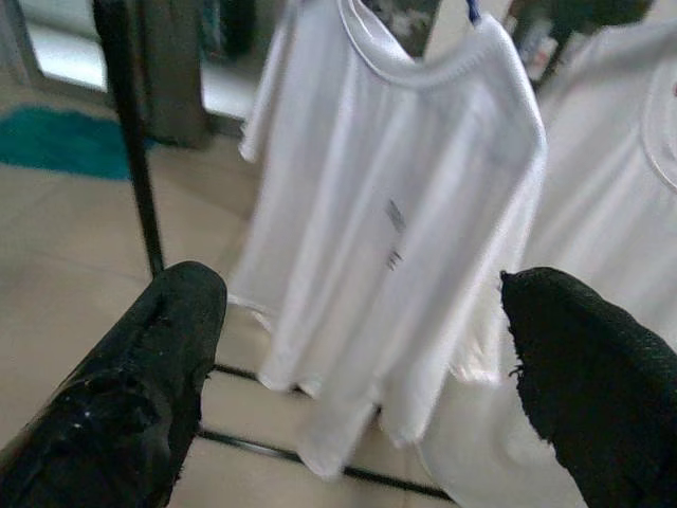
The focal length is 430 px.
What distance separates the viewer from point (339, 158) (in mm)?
443

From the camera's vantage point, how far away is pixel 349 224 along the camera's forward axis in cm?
47.0

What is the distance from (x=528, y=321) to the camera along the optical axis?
0.094 metres

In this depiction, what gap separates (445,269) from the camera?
0.384 meters

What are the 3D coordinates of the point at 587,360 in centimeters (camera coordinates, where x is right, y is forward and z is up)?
(4.5, 7.6, -2.0)

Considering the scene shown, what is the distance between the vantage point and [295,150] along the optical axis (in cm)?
50.8

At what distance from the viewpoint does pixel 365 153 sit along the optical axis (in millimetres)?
419

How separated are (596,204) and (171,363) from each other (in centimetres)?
48.7

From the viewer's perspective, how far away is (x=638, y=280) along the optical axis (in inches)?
17.36

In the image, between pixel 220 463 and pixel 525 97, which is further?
pixel 220 463

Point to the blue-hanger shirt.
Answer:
(412, 213)

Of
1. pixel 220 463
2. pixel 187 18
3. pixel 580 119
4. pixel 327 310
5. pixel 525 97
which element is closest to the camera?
pixel 525 97

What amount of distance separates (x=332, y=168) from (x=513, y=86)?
0.206 metres

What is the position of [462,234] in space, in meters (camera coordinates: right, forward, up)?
(0.105, 0.356, 0.013)

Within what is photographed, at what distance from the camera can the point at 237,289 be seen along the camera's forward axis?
669 mm

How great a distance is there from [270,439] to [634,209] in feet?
2.335

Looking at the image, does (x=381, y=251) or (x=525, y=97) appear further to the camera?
(x=381, y=251)

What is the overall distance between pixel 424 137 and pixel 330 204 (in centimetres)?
14.8
